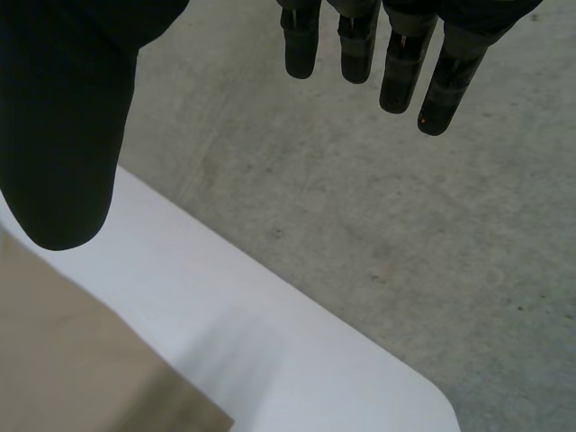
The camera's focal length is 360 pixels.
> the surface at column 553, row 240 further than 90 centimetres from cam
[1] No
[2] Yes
1
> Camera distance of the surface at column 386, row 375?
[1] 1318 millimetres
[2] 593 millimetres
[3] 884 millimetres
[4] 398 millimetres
2
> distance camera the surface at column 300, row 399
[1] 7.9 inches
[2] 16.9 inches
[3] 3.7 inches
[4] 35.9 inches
2
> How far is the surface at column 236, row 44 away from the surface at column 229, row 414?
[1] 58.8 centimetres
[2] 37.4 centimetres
1
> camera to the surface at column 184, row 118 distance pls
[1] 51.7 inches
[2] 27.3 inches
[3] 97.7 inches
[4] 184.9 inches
2
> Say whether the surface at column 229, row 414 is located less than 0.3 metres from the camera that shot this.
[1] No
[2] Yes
1
